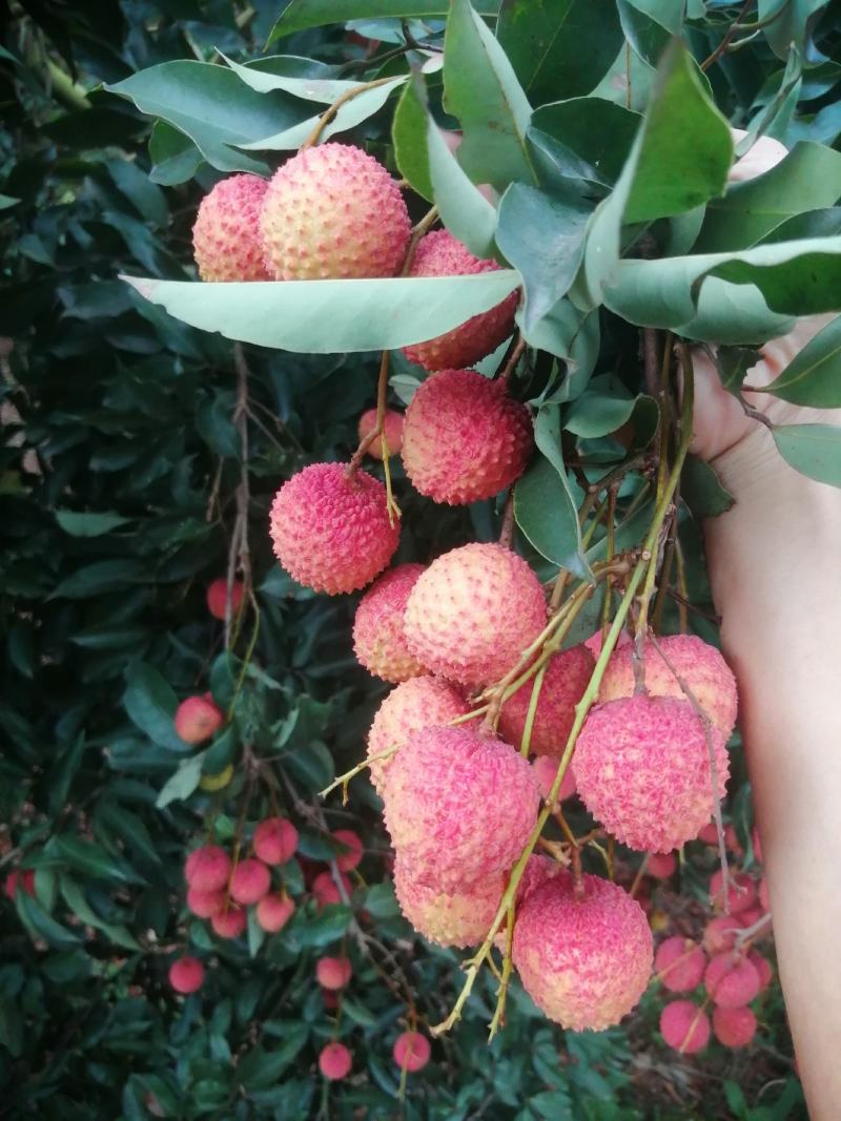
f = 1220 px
Let me know the length of the elongated green leaf located at (332, 310). Answer in inches. Round it. Answer in JSON.
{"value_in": 3}

Could a parallel gripper set to 0.64 inches close around the red lychee fruit located at (458, 806)? Answer in JSON.
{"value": false}

